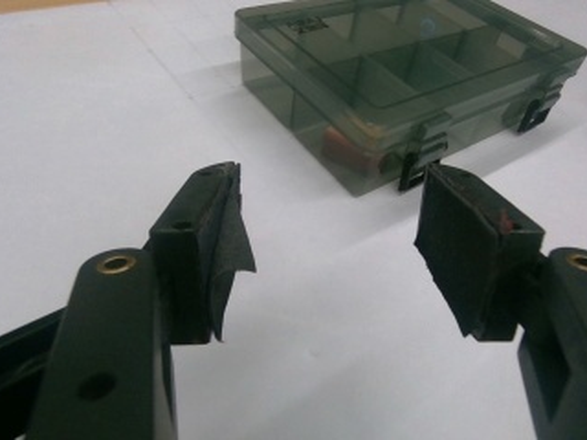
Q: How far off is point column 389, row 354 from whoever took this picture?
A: That's 160 millimeters.
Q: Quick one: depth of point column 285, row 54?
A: Depth: 217 millimeters.
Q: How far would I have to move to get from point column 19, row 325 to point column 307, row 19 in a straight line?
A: About 237 millimeters.
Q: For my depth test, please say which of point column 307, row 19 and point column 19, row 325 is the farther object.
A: Point column 307, row 19 is more distant.
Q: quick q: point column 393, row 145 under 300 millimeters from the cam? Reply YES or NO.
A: YES
